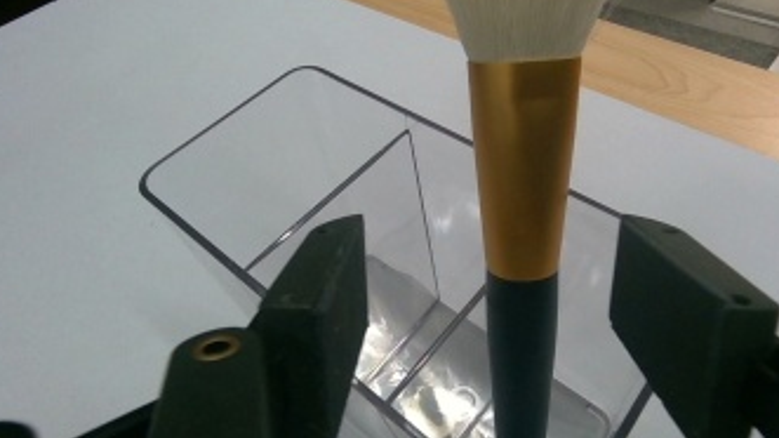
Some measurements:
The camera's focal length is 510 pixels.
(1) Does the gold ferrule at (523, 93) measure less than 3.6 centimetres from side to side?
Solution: yep
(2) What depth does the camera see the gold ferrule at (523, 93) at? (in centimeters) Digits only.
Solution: 7.3
